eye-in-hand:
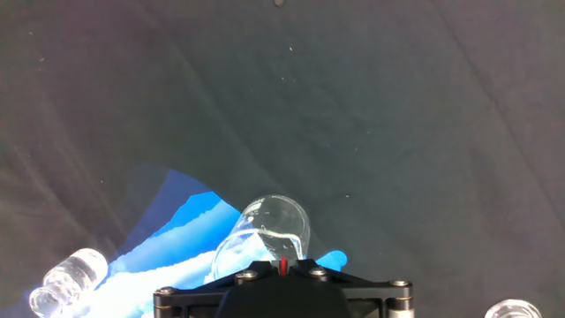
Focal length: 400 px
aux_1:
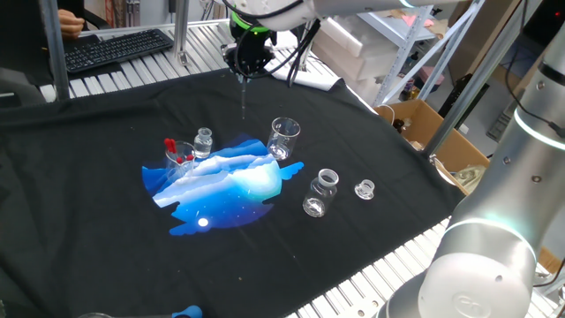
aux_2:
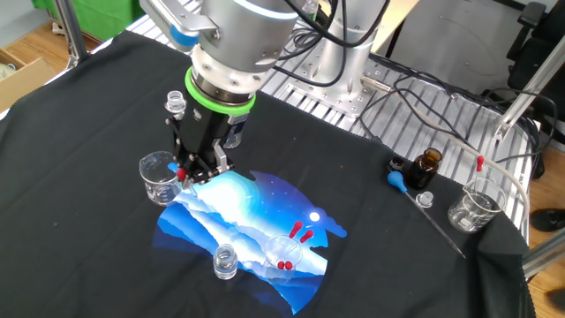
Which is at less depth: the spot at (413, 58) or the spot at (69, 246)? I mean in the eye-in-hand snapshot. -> The spot at (413, 58).
